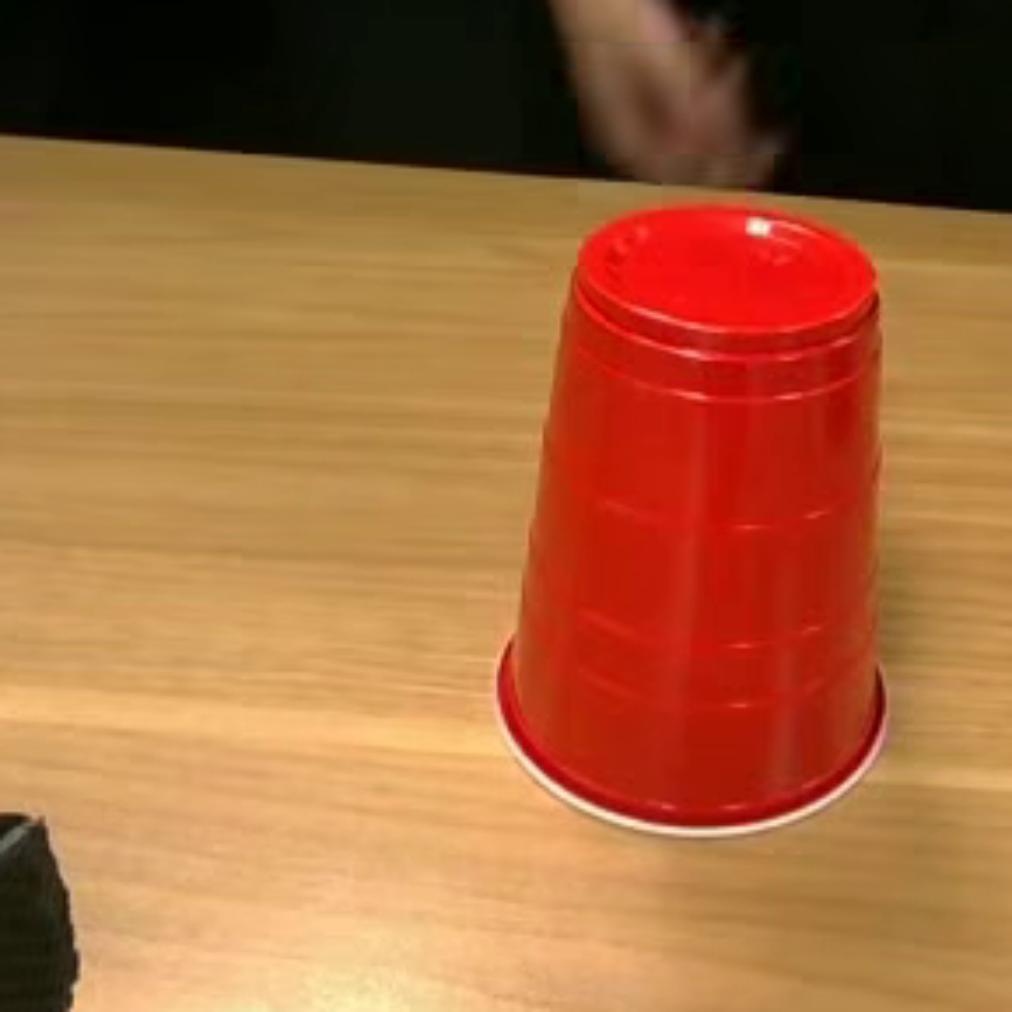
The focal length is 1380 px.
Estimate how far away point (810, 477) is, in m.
0.270
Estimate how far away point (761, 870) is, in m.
0.289
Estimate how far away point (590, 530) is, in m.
0.276
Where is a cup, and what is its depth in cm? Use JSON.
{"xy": [684, 681], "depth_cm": 28.2}
